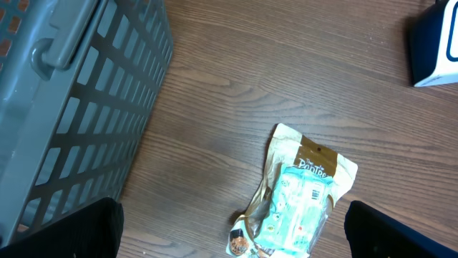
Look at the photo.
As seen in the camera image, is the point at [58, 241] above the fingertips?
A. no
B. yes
A. no
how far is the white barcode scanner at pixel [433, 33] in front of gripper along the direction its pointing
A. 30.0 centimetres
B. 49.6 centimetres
A. 30.0 centimetres
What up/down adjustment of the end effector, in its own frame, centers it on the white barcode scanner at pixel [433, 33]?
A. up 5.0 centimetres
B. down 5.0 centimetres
A. up 5.0 centimetres
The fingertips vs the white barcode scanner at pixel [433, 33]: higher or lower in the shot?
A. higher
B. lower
B. lower
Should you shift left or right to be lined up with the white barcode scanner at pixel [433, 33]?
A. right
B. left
A. right
